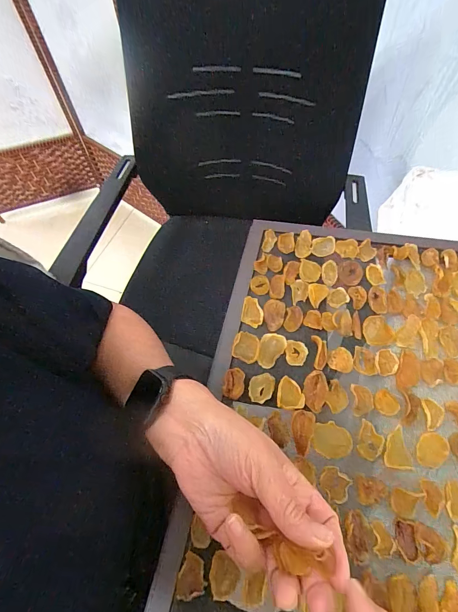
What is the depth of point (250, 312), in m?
0.368
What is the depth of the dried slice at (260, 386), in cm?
32.5
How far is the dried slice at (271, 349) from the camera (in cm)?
34.5
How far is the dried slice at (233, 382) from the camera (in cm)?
32.4
